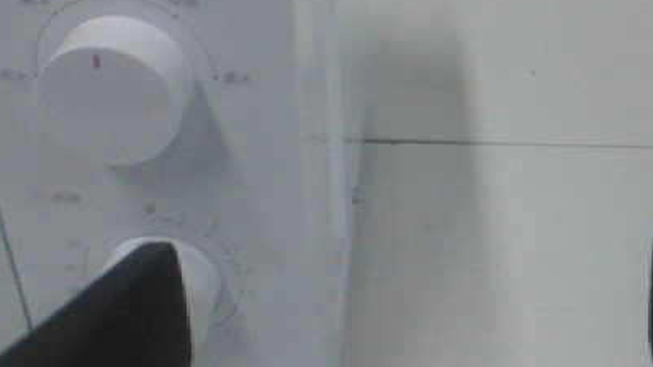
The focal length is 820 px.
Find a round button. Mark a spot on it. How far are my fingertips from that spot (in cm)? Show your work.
Where the fingertips would meet: pixel (406, 289), depth ≈ 12.0 cm
Round button: pixel (115, 90), depth ≈ 20.7 cm
Forward = object depth − fingertip depth = 20.7 − 12.0 = 8.7 cm
Right of the fingertips ≈ -7.3 cm
Down from the fingertips ≈ -2.8 cm
Distance = √(forward² + right² + down²) = √(8.7² + (-7.3)² + (-2.8)²) = 11.7 cm
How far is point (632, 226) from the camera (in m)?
0.399
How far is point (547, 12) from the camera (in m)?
0.612
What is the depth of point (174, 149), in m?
0.226
